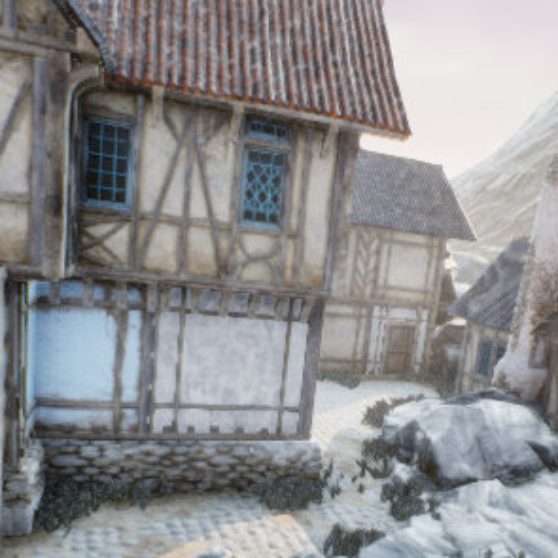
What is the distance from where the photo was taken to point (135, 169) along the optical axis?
10.5 metres

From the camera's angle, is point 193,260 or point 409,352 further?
point 409,352

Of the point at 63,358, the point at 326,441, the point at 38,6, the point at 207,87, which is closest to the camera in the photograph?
the point at 38,6

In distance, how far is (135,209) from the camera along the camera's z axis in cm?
1053

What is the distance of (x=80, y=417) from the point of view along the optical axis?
11.2 metres

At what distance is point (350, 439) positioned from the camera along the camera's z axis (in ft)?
50.6

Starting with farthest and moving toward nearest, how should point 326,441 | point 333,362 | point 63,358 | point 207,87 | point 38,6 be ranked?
point 333,362
point 326,441
point 63,358
point 207,87
point 38,6

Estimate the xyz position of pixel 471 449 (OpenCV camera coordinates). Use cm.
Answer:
(438, 387, 1283)

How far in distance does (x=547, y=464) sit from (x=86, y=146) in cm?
1173

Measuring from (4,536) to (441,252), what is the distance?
18.5 meters

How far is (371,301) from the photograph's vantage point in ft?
75.7

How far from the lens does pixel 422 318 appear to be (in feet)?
78.2

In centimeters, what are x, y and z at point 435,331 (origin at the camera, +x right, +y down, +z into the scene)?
(701, 241, 2597)

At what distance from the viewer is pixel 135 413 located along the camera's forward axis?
11390mm

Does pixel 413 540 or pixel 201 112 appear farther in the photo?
pixel 201 112

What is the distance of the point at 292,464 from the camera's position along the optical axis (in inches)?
466

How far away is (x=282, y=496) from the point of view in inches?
439

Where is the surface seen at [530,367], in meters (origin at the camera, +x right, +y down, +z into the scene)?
(7.06, 2.49, 15.89)

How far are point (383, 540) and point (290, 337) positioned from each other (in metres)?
4.27

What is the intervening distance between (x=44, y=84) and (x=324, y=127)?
4322mm

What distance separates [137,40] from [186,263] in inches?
136

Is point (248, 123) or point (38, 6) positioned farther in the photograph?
point (248, 123)

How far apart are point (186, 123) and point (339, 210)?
9.50 feet
